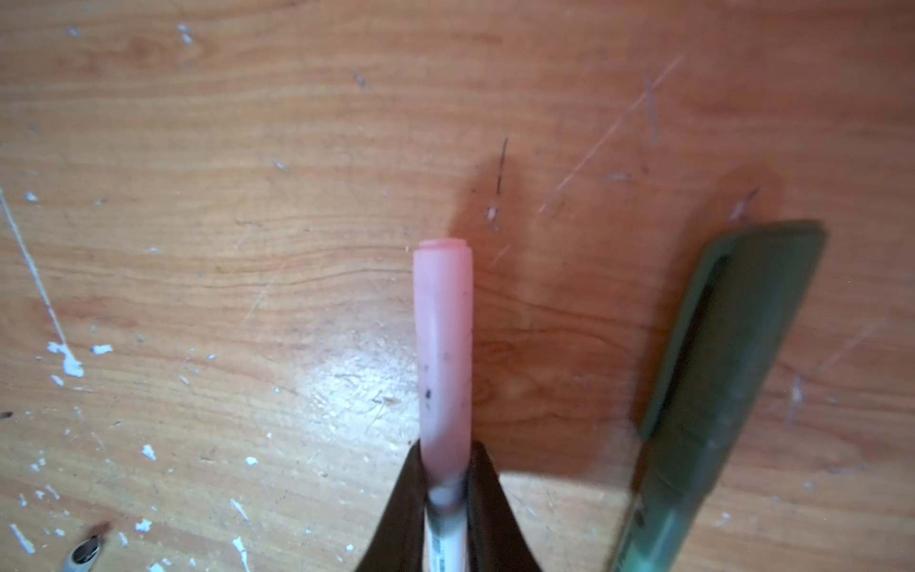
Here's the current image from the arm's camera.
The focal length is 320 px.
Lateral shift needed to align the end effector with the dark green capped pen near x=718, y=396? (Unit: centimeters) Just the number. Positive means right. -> 5.8
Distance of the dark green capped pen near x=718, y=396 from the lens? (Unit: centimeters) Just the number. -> 6.8
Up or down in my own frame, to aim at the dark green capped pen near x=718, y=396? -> up
